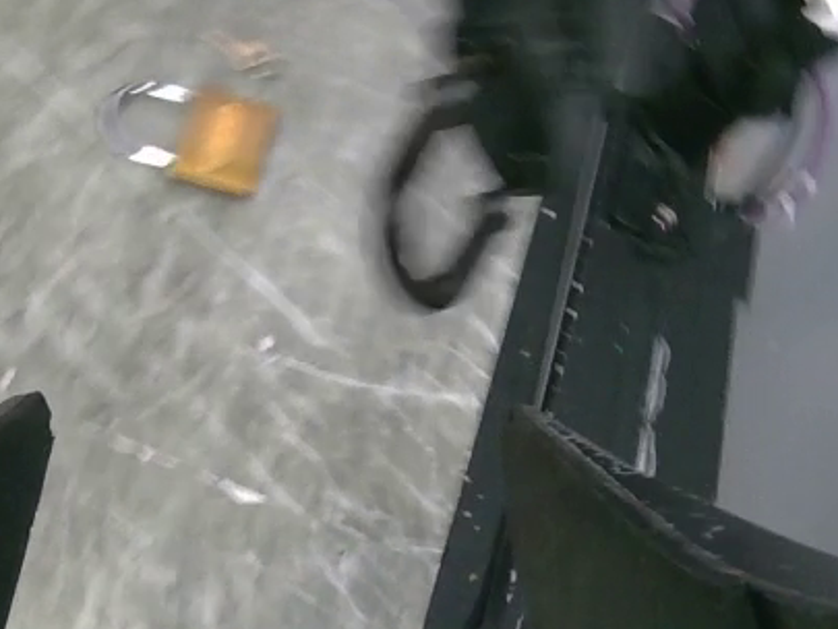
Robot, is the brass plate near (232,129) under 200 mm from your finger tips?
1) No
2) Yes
1

